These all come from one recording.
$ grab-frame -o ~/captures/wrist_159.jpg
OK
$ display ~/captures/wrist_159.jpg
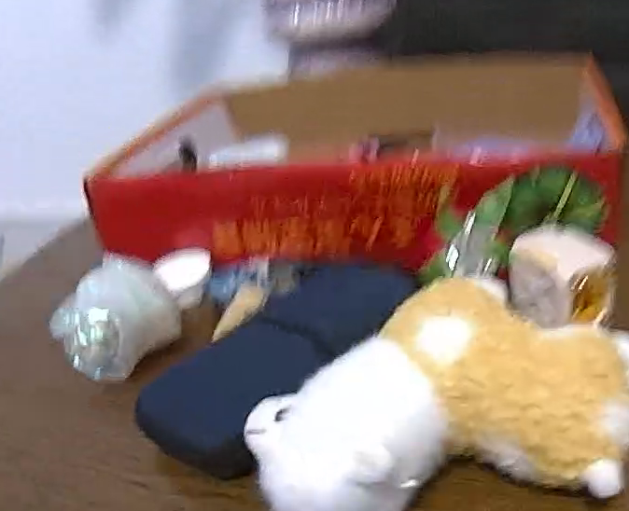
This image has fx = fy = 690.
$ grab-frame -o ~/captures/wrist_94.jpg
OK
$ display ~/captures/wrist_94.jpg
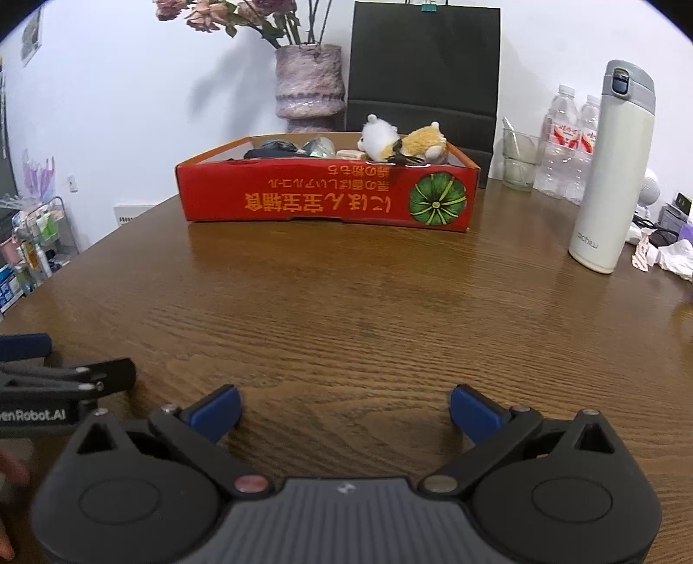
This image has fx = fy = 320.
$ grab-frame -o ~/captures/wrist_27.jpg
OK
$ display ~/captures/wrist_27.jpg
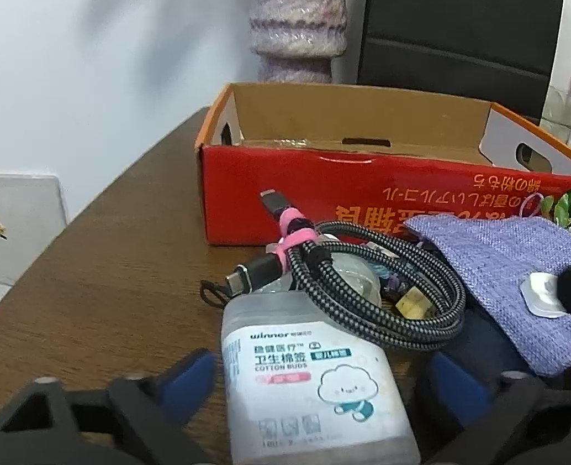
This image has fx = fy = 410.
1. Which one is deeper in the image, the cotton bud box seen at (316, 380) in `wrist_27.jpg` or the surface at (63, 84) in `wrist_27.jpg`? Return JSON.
{"answer": "surface at (63, 84) in `wrist_27.jpg`"}
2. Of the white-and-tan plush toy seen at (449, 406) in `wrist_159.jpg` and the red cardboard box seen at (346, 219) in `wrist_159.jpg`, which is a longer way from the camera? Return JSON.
{"answer": "red cardboard box"}
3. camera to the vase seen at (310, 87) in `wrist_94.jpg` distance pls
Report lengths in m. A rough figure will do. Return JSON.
{"answer_m": 0.45}
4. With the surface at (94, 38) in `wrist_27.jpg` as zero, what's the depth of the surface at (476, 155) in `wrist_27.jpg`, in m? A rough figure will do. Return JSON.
{"answer_m": -0.14}
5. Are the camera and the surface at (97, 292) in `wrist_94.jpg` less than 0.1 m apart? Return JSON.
{"answer": false}
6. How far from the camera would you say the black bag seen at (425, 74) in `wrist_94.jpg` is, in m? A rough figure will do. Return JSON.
{"answer_m": 0.40}
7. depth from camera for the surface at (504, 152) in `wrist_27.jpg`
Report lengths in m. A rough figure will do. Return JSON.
{"answer_m": 0.42}
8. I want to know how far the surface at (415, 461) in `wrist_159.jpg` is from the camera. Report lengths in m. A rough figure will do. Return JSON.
{"answer_m": 0.22}
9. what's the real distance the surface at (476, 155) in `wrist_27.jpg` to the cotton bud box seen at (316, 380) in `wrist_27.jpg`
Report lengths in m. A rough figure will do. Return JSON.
{"answer_m": 0.43}
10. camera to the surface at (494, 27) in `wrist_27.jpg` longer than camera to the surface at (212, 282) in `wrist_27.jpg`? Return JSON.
{"answer": true}
